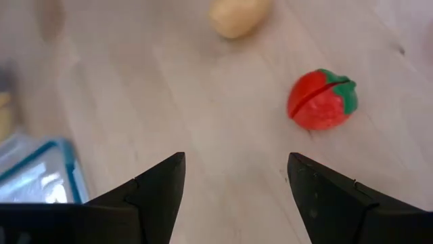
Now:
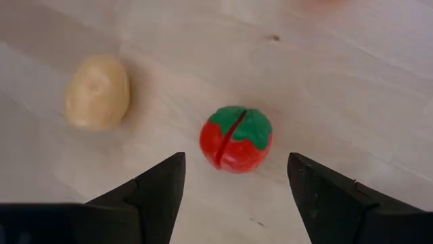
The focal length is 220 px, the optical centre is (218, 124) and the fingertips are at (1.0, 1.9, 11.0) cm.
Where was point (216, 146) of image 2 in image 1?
[309, 91]
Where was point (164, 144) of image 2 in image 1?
[254, 76]
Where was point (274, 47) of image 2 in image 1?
[395, 58]
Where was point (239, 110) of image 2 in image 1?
[344, 77]
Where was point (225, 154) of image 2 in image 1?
[312, 100]
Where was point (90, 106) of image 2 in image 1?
[232, 11]
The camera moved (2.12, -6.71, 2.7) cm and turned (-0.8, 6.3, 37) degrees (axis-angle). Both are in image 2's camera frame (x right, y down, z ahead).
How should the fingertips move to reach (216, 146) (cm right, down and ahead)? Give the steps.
Same point in image 1: (309, 91)
Lens distortion: small
With the camera's turn undone = (309, 91) rotated by (0.8, -6.3, -37) degrees = (246, 50)
Disparity in y = 50 - 146 = -96 px
Pixels from centre = 50 - 124 = -74 px
Depth = (focal length · move down - pixels from centre · move ahead) / disparity = (220 · (-6.71) - (-74) · 2.7) / (-96) = (-1476.2 - (-199.8)) / (-96) = -1276.4 / (-96) = 13.3 cm
Right of the camera = (x - centre x) · depth / focal length = (216 - 218) · 13.3 / 220 = -0.1 cm
Down from the camera = (y - centre y) · depth / focal length = (146 - 124) · 13.3 / 220 = 1.3 cm
Offset = (right, down, depth) - fingertips = (-0.1, 1.3, 13.3) - (1.0, 1.9, 11.0) = (-1.1, -0.6, 2.3) cm
Would closing now pinch that exact spot? no
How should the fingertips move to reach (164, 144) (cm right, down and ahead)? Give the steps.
Same point in image 1: (254, 76)
Lens distortion: small
With the camera's turn undone = (254, 76) rotated by (0.8, -6.3, -37) degrees = (194, 69)
Disparity in y = 69 - 144 = -75 px
Pixels from centre = 69 - 124 = -55 px
Depth = (focal length · move down - pixels from centre · move ahead) / disparity = (220 · (-6.71) - (-55) · 2.7) / (-75) = (-1476.2 - (-148.5)) / (-75) = -1327.7 / (-75) = 17.7 cm
Right of the camera = (x - centre x) · depth / focal length = (164 - 218) · 17.7 / 220 = -4.3 cm
Down from the camera = (y - centre y) · depth / focal length = (144 - 124) · 17.7 / 220 = 1.6 cm
Offset = (right, down, depth) - fingertips = (-4.3, 1.6, 17.7) - (1.0, 1.9, 11.0) = (-5.3, -0.3, 6.7) cm
Would closing now pinch that exact spot? no
